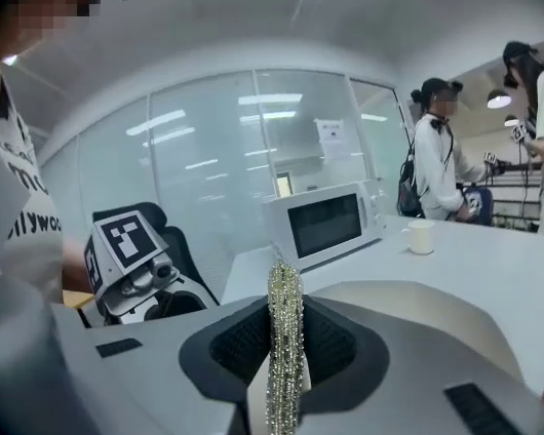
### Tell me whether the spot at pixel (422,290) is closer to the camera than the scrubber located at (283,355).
No.

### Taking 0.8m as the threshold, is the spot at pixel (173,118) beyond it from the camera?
Yes.

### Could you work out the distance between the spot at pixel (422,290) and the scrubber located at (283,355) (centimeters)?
About 21.5cm, straight-line.

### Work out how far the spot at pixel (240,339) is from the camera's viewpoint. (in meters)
The camera is 0.066m from the spot at pixel (240,339).

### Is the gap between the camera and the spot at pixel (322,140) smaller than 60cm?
No.

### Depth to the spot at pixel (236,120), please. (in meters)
Looks like 1.306m.

